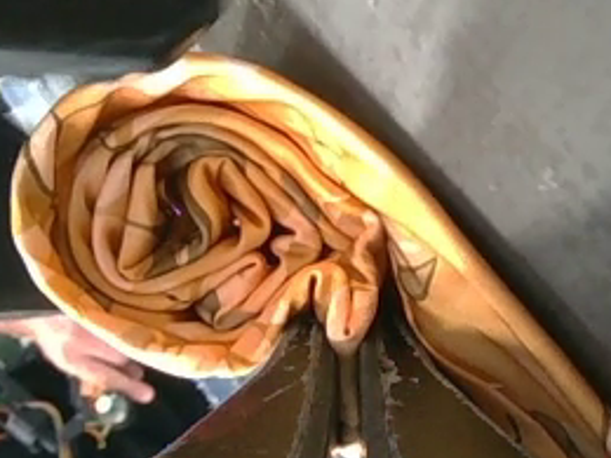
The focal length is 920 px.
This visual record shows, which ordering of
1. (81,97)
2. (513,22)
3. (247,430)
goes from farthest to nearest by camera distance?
1. (81,97)
2. (247,430)
3. (513,22)

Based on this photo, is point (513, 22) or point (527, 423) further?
point (527, 423)

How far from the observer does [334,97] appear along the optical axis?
115mm

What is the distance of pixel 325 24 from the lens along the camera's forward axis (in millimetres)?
103

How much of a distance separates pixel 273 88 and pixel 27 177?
3.6 centimetres

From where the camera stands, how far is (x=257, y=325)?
4.92 inches

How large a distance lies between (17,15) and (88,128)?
41 millimetres

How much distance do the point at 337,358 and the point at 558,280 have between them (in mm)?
35

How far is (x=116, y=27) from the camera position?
0.282 ft

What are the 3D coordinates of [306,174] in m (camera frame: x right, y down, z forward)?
(0.000, -0.007, 0.119)

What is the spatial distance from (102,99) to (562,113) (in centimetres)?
6.9

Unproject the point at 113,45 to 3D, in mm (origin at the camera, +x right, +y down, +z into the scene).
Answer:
(-18, -17, 87)

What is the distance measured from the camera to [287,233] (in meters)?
0.128

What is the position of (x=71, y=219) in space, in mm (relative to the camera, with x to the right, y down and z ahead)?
(-31, -1, 126)

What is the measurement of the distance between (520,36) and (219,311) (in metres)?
0.069

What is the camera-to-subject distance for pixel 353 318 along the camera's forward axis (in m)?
0.117

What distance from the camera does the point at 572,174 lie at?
0.246 feet

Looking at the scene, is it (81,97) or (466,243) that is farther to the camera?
(81,97)

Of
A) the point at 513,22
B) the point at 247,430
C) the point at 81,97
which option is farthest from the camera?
the point at 81,97

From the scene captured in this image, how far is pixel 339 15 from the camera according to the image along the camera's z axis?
3.88 inches

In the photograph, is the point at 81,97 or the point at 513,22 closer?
the point at 513,22

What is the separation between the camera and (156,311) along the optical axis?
127 millimetres
